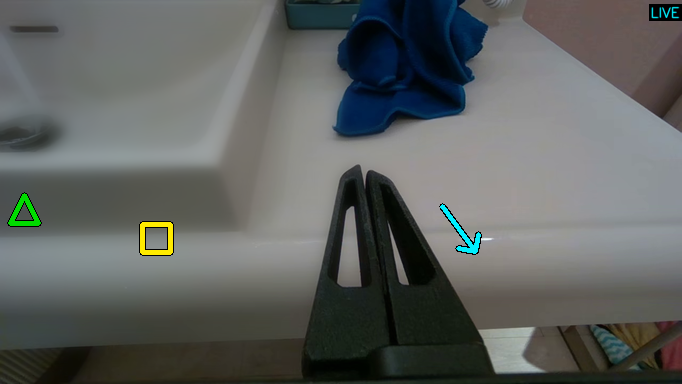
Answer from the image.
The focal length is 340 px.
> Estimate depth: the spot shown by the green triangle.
approx. 0.202 meters
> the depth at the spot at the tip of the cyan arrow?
approx. 0.211 meters
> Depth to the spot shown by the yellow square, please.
approx. 0.214 meters
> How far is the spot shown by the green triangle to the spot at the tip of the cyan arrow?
approx. 0.273 meters
